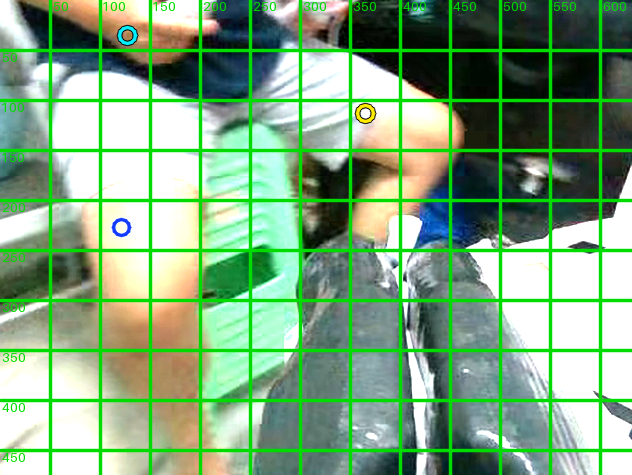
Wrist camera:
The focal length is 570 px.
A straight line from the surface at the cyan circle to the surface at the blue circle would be 0.25 m long.
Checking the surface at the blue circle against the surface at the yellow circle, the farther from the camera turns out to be the surface at the yellow circle.
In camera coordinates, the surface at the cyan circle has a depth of 0.71 m.
